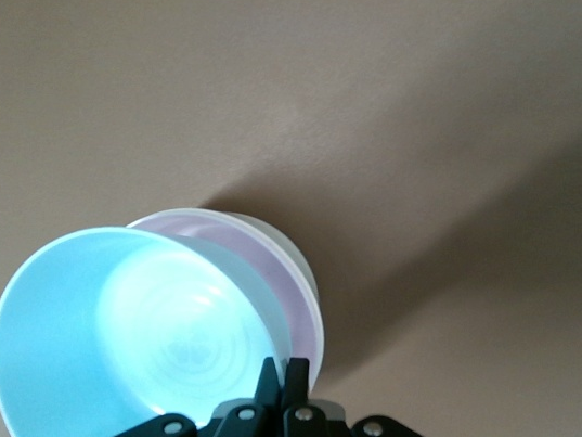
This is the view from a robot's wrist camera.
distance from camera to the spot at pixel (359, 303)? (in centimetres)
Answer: 22.6
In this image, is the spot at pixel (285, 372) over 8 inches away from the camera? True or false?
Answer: false
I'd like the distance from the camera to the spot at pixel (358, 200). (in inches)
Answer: 8.5
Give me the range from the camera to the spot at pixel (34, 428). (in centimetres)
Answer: 16.7
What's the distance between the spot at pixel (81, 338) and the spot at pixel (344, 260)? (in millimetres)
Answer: 131
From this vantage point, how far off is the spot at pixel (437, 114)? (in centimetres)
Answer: 19.8
